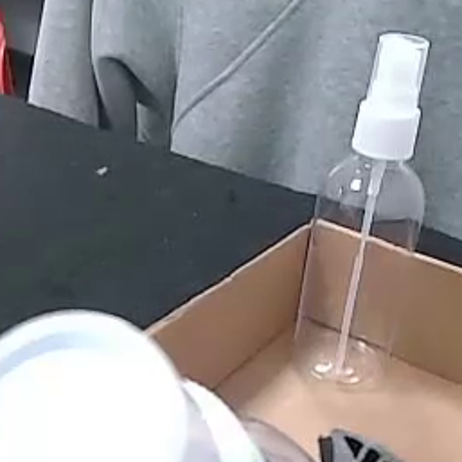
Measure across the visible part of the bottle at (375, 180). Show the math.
Actual span ≈ 13.9 cm
Edges: (330, 380), (409, 36)
Span in pixels = √((409 − 330)² + (380 − 36)²) = 353 px
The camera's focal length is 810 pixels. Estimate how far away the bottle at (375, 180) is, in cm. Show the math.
Depth = focal length × actual span ÷ span in pixels = 810 × 13.9 ÷ 353 = 31.9 cm
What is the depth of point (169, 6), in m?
0.613
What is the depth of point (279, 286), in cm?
36.0
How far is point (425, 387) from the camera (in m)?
0.348
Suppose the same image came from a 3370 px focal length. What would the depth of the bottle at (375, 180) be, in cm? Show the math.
Depth = focal length × actual span ÷ span in pixels = 3370 × 13.9 ÷ 353 = 132.7 cm
